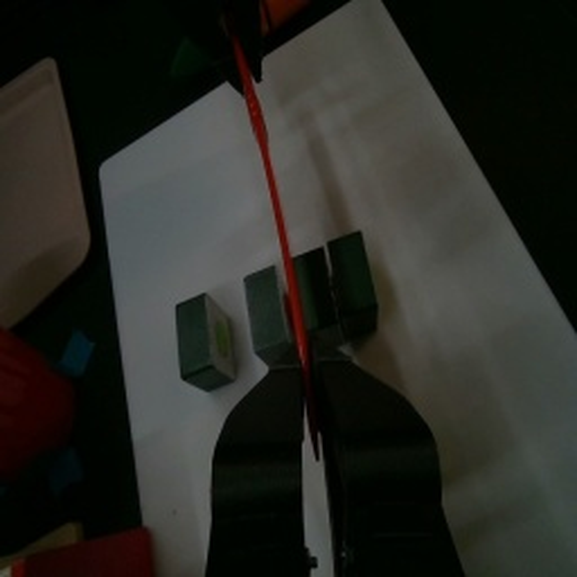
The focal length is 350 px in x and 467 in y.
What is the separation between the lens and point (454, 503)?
6.42 inches

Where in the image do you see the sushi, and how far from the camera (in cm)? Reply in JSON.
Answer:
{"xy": [307, 289], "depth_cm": 17.7}

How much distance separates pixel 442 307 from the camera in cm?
19.3

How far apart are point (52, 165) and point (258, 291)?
0.899 ft

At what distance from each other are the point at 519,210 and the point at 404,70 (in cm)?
11.2

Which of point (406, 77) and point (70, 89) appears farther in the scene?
point (70, 89)

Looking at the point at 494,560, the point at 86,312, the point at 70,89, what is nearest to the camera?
the point at 494,560

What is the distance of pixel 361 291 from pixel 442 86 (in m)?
0.146

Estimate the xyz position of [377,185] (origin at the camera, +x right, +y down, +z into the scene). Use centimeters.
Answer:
(5.7, -5.1, 22.8)

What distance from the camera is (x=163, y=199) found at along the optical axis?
0.909 feet

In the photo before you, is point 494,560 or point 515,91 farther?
point 515,91

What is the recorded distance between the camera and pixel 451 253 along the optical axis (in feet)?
0.659

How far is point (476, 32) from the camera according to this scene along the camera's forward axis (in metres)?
0.248

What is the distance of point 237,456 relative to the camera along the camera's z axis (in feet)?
0.240

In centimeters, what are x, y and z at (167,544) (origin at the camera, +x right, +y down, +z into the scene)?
(-6.9, 10.7, 19.4)

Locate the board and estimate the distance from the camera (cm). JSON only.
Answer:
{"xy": [429, 181], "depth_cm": 21.9}

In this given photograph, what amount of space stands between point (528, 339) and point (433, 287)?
0.050 metres

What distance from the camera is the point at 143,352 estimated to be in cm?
23.7

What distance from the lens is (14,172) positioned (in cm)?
34.7
